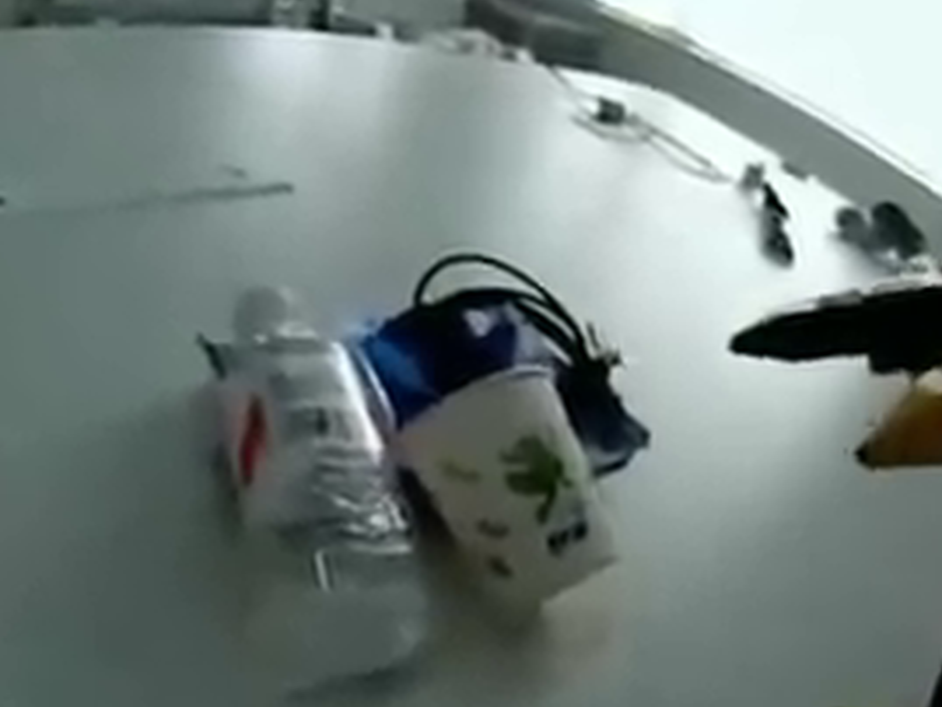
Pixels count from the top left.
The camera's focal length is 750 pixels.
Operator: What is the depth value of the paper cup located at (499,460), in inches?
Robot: 10.4 in.
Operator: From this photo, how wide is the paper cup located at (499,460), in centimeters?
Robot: roughly 5.7 cm
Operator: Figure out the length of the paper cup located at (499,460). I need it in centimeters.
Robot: It measures roughly 8.1 cm.
